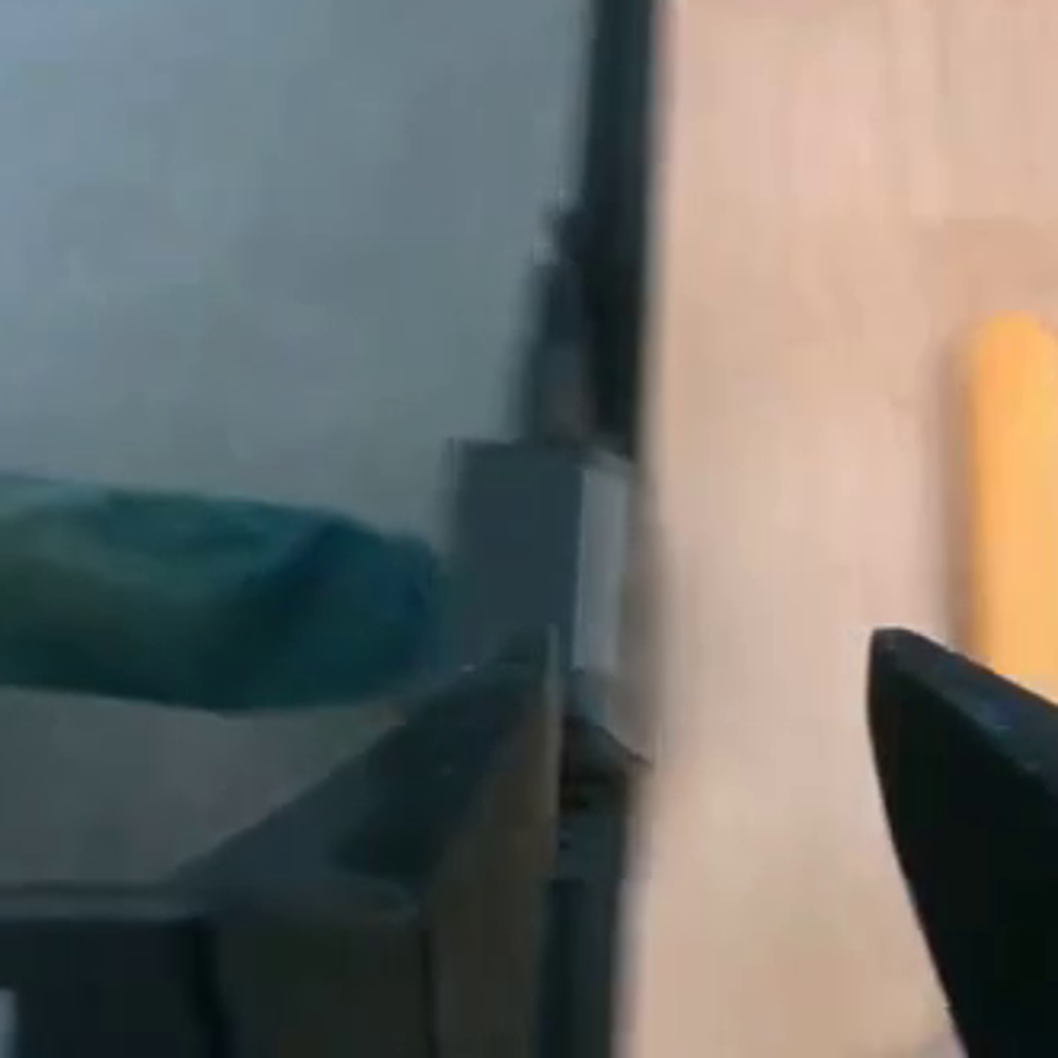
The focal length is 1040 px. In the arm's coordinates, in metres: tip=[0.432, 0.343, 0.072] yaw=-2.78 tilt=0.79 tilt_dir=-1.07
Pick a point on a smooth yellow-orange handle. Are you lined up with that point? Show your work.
Smooth yellow-orange handle: pixel (1014, 621)
Spot straight below the gripper: (751, 785)
Error right in the picture ≈ 0.048 m
Error up in the picture ≈ 0.028 m
Picture right, in the arm's axes = (cos(yaw), sin(yaw)) = (cos(-2.78), sin(-2.78)) = (-0.935, -0.354)
Picture up, in the arm's axes = (-sin(yaw), cos(yaw)) = (0.354, -0.935)
Move = error right × picture right + error up × picture up = 0.048 × (-0.935, -0.354) + 0.028 × (0.354, -0.935) = (-0.035, -0.043) m
Target = tip + move = (0.432, 0.343) + (-0.035, -0.043) = (0.397, 0.300) m
Distance to move = √((-0.035)² + (-0.043)²) = 0.055 m
Lined up (within 0.02 m)? 0.055 ≥ 0.02, so no
